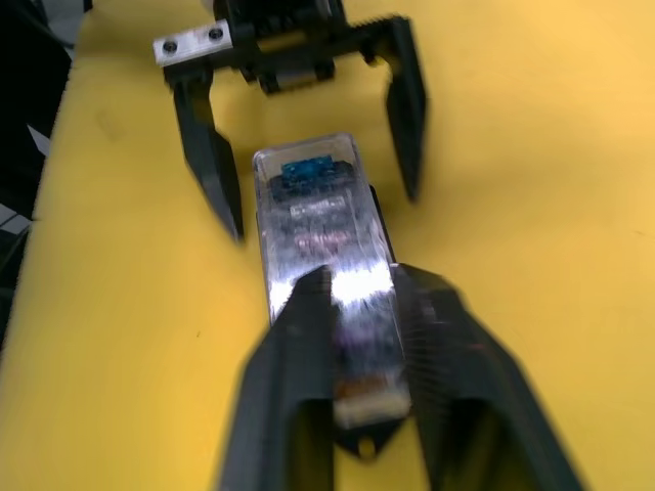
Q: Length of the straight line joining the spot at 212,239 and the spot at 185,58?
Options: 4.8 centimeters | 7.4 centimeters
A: 7.4 centimeters
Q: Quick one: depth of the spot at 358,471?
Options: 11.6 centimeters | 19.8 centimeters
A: 11.6 centimeters
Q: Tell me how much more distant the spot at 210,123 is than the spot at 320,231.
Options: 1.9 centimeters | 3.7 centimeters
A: 3.7 centimeters
